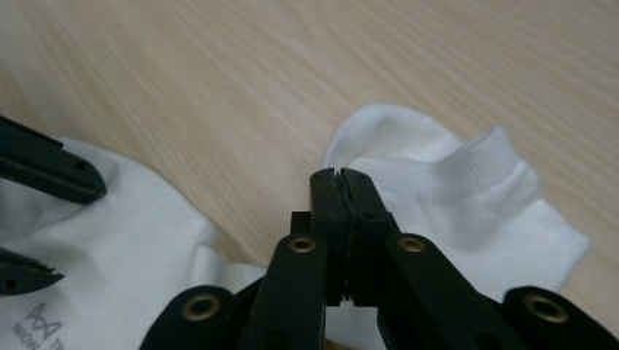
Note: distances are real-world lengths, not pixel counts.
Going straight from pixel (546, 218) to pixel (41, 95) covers 22cm.
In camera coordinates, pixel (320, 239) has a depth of 7cm.
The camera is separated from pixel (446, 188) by 12cm.
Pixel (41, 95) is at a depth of 15cm.
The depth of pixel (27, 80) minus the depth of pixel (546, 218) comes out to 4cm.
